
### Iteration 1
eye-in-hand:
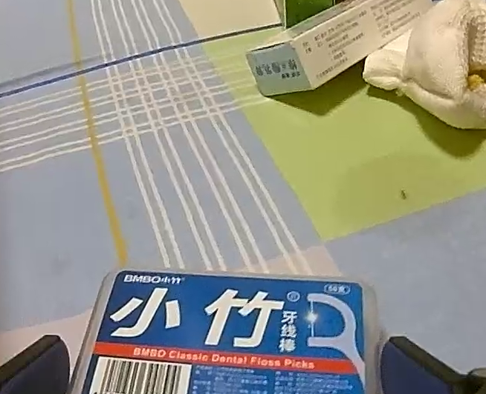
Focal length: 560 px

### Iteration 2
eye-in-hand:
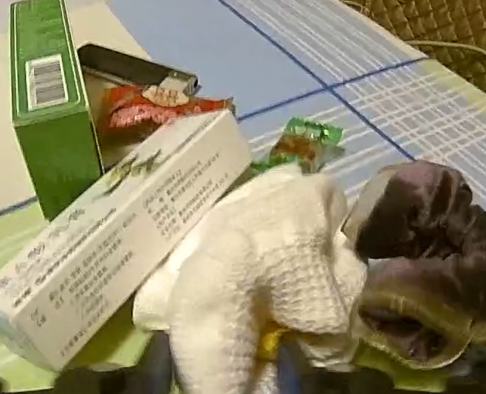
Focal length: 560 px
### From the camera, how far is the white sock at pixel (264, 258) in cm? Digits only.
14.9

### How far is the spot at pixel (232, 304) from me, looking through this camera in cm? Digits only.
14.1

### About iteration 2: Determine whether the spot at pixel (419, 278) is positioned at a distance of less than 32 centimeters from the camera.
Yes

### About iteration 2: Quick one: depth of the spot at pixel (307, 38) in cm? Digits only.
35.2

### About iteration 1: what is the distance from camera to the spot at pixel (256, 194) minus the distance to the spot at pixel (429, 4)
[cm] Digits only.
-7.8

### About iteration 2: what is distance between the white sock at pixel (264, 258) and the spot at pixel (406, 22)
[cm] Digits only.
77.4

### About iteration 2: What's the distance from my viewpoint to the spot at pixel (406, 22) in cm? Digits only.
81.9

